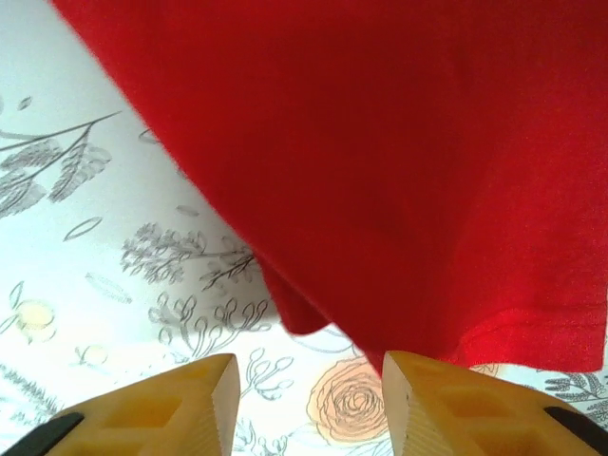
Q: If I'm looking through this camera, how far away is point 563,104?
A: roughly 10.6 cm
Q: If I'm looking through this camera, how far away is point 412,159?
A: roughly 10.5 cm
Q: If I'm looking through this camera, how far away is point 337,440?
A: roughly 13.6 cm
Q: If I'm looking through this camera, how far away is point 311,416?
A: roughly 13.0 cm
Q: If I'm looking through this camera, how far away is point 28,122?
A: roughly 9.0 cm
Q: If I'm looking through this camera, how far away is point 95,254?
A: roughly 10.2 cm
